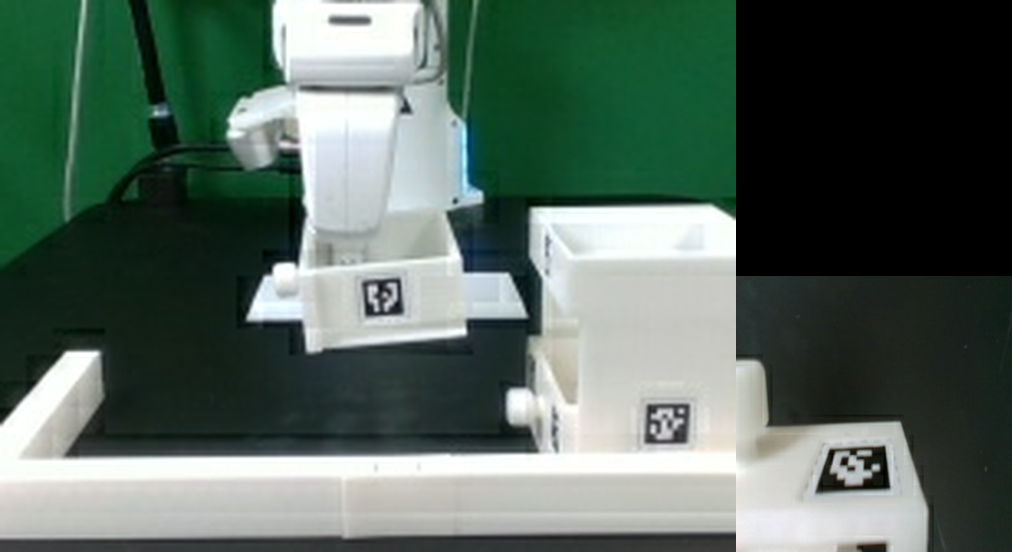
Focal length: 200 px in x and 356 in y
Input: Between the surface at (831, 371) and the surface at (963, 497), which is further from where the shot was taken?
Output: The surface at (963, 497).
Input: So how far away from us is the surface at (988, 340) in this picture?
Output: 0.147 m.
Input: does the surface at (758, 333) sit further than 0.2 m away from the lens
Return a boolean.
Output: False
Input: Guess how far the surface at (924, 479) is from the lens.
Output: 0.163 m.
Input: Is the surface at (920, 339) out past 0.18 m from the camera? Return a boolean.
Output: False
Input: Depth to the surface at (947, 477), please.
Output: 0.164 m.
